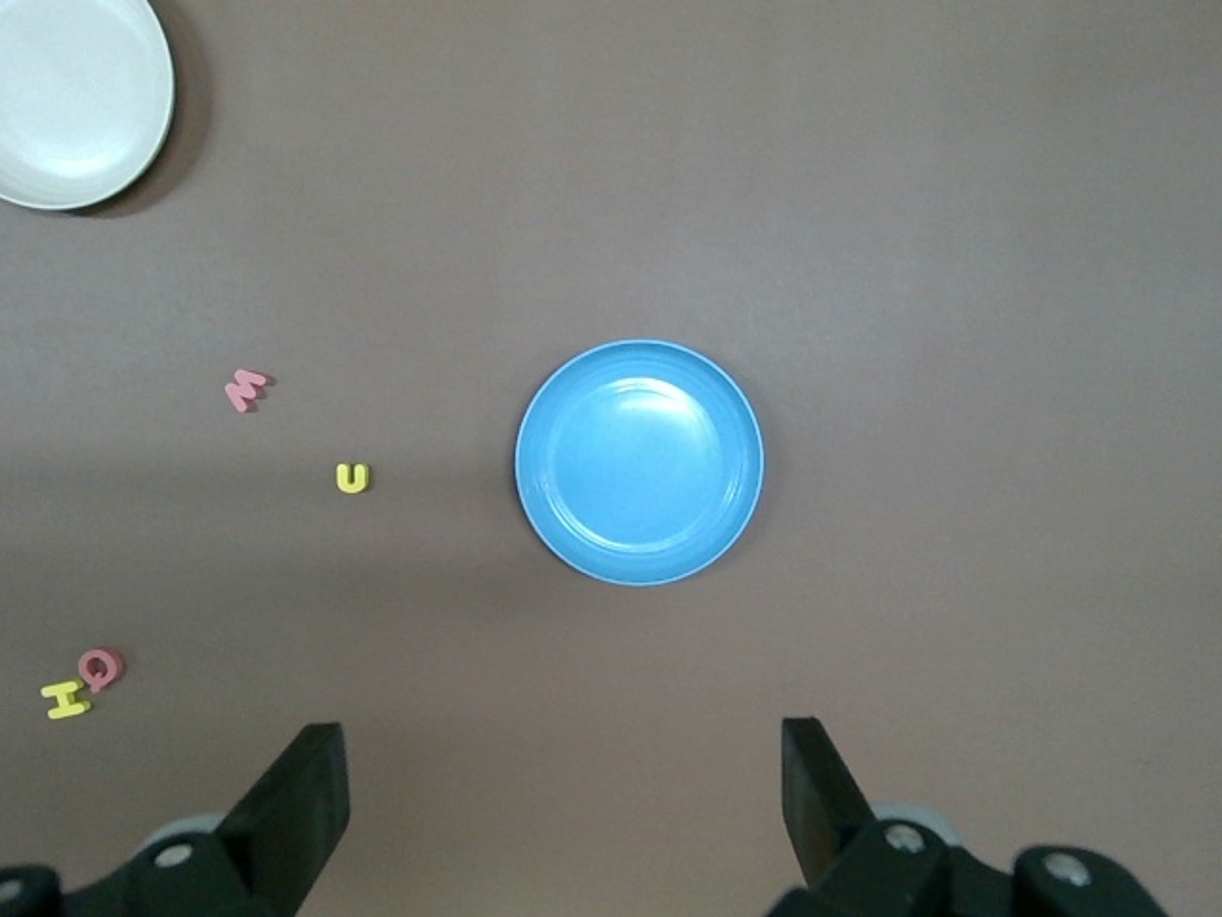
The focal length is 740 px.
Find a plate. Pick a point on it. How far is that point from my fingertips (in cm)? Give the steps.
Where the fingertips would meet: pixel (566, 730), depth ≈ 16.4 cm
Plate: pixel (638, 463), depth ≈ 60.5 cm
Ahead = object depth − fingertip depth = 60.5 − 16.4 = 44.1 cm
Right of the fingertips ≈ 3.0 cm
Down from the fingertips ≈ -5.8 cm
Distance = √(ahead² + right² + down²) = √(44.1² + 3.0² + (-5.8)²) = 44.6 cm
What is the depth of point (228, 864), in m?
0.10
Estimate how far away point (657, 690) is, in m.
0.63
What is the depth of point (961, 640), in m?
0.62
